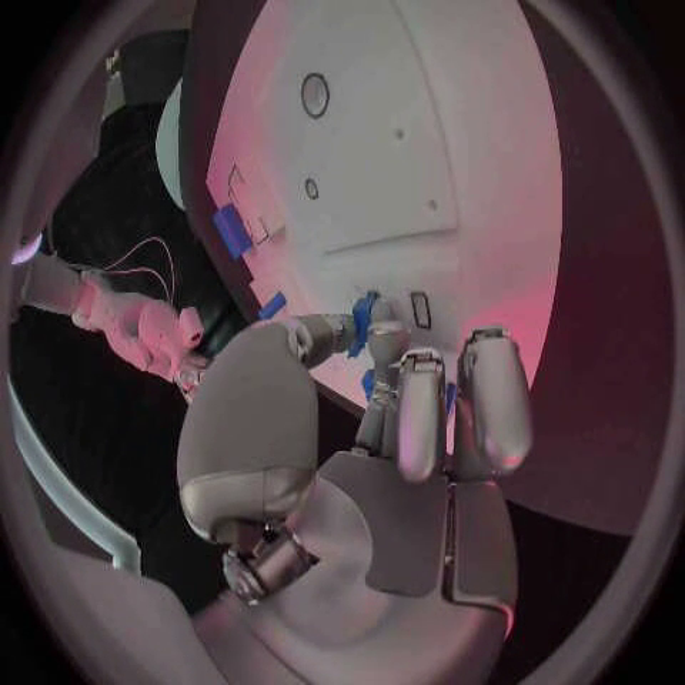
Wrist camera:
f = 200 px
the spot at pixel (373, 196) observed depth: 9.5 cm
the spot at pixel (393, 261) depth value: 11.9 cm
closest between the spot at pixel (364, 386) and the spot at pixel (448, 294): The spot at pixel (448, 294)
